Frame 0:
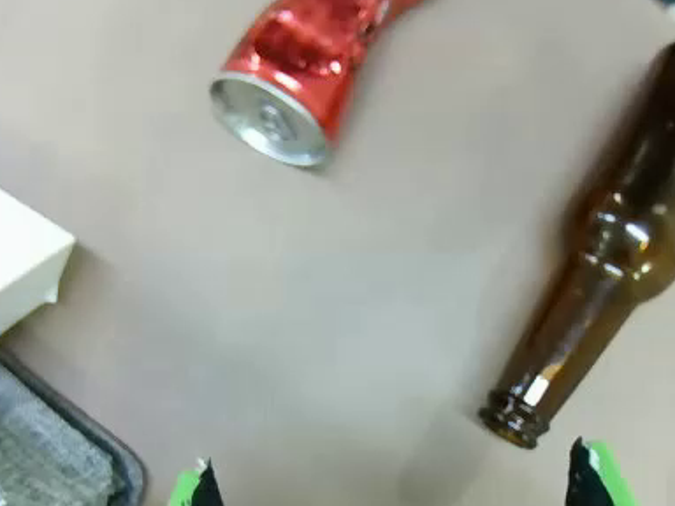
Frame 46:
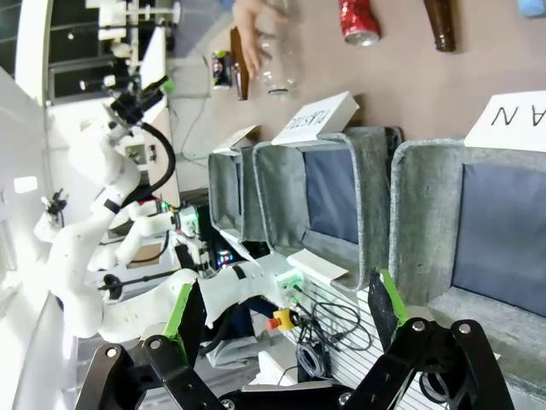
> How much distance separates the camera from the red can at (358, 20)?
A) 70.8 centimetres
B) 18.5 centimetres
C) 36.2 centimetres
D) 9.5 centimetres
C
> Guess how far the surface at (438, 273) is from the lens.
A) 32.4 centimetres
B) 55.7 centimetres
A
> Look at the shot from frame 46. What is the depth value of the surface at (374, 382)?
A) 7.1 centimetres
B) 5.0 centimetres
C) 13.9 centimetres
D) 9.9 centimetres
A
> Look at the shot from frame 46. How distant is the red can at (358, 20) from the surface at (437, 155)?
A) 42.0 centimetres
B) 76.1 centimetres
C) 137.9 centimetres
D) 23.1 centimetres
D
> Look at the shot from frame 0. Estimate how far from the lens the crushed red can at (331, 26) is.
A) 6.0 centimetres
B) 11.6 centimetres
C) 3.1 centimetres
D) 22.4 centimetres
D
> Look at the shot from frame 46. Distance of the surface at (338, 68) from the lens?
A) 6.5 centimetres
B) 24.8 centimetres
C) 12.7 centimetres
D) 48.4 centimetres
D
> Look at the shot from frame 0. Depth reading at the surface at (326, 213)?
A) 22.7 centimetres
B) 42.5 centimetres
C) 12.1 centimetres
A
